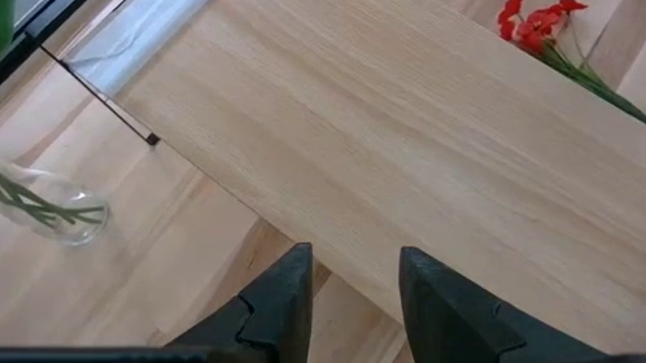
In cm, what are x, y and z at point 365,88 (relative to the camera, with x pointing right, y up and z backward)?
(2.8, 6.1, -28.1)

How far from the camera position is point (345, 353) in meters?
0.367

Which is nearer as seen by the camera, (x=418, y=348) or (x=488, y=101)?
(x=418, y=348)

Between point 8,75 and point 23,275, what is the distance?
222mm

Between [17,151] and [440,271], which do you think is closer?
[440,271]

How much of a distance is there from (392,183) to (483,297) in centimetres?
18.6

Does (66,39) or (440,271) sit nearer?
(440,271)

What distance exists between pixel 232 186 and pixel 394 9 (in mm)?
168

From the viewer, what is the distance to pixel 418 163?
0.264 meters

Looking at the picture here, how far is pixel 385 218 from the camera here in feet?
0.834

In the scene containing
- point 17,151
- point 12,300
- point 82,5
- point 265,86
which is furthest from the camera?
point 82,5

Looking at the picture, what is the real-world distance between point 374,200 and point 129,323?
0.877ft

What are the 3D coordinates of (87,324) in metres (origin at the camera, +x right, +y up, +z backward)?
(-0.215, -0.131, -0.377)

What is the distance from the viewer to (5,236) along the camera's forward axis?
1.324 feet

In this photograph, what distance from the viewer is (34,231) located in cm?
40.5

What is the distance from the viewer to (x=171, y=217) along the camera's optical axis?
0.407 m

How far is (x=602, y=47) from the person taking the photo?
45.4 centimetres

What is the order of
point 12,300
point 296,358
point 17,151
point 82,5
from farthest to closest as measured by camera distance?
point 82,5
point 17,151
point 12,300
point 296,358

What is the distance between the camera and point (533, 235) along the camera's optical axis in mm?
248

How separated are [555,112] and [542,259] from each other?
9.7 cm

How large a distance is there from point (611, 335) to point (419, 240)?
0.385 feet

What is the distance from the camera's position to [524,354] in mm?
57

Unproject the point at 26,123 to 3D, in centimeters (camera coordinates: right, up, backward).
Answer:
(-31.3, 6.1, -44.1)
